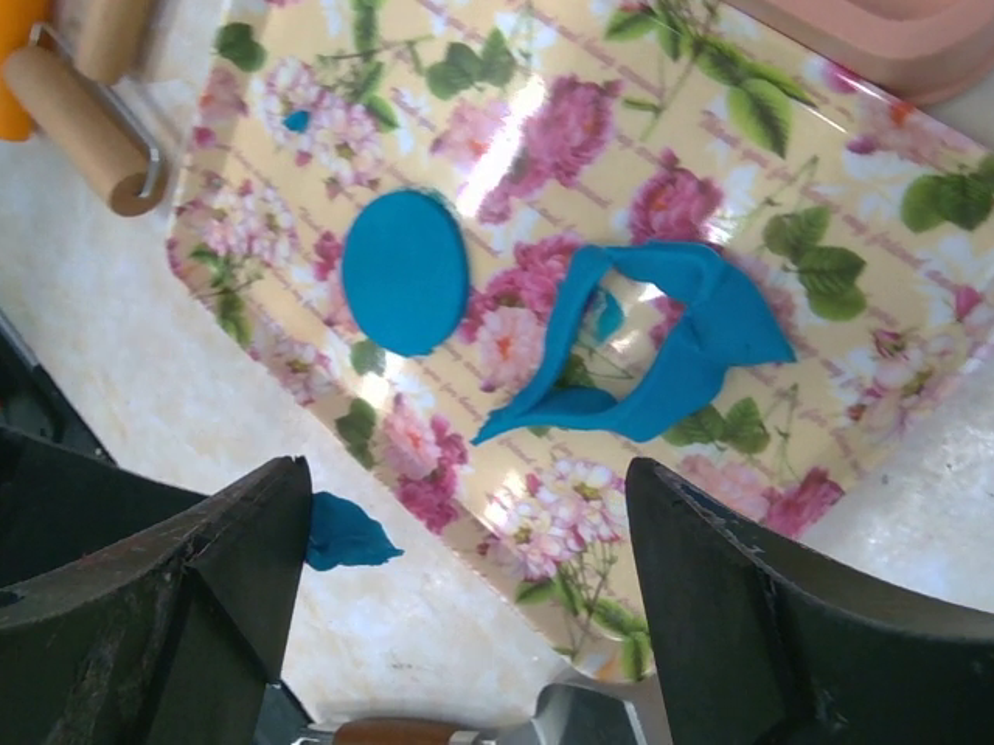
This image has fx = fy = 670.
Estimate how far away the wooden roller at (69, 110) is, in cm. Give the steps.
Actual span ≈ 11.1 cm
Endpoints: (17, 51), (153, 207)
Apparent span = √((153 - 17)² + (207 - 51)²) = 207 px
Distance = focal length × actual span / apparent span = 670 × 11.1 / 207 = 35.9 cm
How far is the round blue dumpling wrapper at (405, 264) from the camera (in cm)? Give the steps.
Actual span ≈ 6.5 cm
Endpoints: (405, 191), (405, 354)
Apparent span = 354 - 191 = 163 px
Distance = focal length × actual span / apparent span = 670 × 6.5 / 163 = 26.7 cm
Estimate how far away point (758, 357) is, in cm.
20.6
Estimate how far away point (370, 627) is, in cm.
34.4
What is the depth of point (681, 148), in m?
0.21
